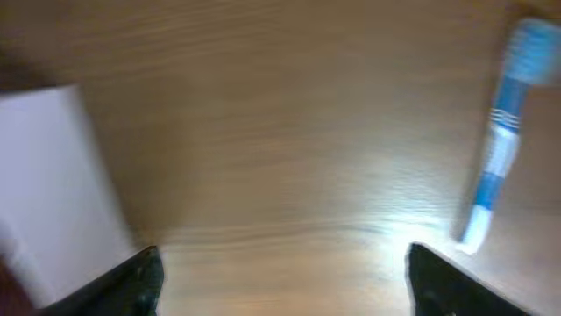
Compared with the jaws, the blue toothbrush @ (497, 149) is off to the right.
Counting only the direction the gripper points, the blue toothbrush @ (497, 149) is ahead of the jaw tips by 14 cm.
